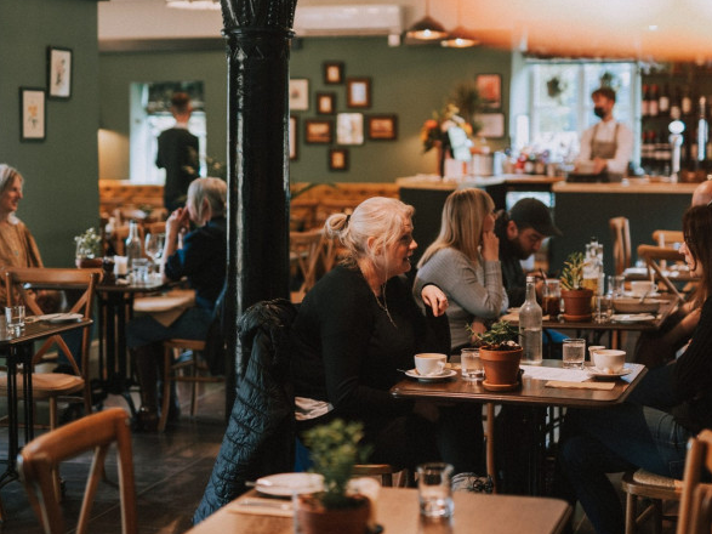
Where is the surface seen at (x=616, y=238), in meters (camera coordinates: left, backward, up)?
(-1.86, -8.03, 0.20)

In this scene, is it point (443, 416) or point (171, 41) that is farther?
point (171, 41)

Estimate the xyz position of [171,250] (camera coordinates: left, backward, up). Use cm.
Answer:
(106, -649, 9)

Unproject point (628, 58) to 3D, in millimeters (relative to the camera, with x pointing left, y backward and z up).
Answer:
(-3415, -14030, 2603)

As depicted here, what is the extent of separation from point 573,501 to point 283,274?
54.3 inches

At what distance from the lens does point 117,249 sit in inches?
354

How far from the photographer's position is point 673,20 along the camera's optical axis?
13460mm

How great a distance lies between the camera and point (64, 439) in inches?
89.9

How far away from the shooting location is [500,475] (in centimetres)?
427

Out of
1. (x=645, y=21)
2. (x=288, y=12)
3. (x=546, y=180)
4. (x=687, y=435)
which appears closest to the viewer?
(x=687, y=435)

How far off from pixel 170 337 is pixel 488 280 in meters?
2.12

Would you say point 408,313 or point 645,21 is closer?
point 408,313

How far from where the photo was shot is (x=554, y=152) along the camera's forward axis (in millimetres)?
14831

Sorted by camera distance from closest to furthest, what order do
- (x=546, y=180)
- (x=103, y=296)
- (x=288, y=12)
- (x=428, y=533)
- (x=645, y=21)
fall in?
(x=428, y=533) < (x=288, y=12) < (x=103, y=296) < (x=546, y=180) < (x=645, y=21)

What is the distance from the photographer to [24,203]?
7.96m

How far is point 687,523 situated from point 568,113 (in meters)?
13.6

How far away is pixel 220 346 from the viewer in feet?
19.8

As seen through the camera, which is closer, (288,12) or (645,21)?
(288,12)

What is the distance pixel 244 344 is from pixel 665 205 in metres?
6.81

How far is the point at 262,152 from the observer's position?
14.0ft

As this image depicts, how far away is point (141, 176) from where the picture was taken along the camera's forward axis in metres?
15.5

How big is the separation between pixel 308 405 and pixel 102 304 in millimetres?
3073

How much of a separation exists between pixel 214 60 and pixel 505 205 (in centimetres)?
580
